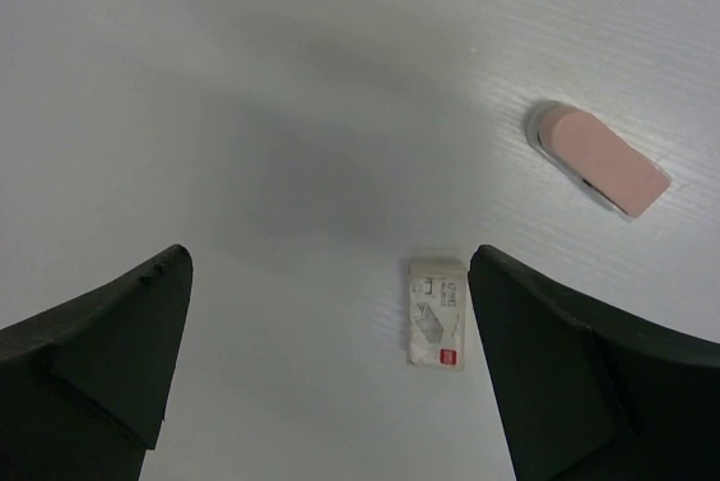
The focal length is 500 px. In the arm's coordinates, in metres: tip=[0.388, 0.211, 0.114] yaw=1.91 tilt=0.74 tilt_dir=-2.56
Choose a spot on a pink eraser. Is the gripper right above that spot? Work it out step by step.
Pink eraser: pixel (572, 135)
Where the gripper would land: (380, 192)
Offset right in the image ≈ 0.086 m
Offset up in the image ≈ 0.032 m
Image right, in the arm's axes = (cos(yaw), sin(yaw)) = (cos(1.91), sin(1.91)) = (-0.333, 0.943)
Image up, in the arm's axes = (-sin(yaw), cos(yaw)) = (-0.943, -0.333)
Move = offset right × image right + offset up × image up = 0.086 × (-0.333, 0.943) + 0.032 × (-0.943, -0.333) = (-0.059, 0.070) m
Target = tip + move = (0.388, 0.211) + (-0.059, 0.070) = (0.329, 0.281) m
Distance to move = √((-0.059)² + 0.070²) = 0.092 m
Lined up (within 0.02 m)? 0.092 ≥ 0.02, so no
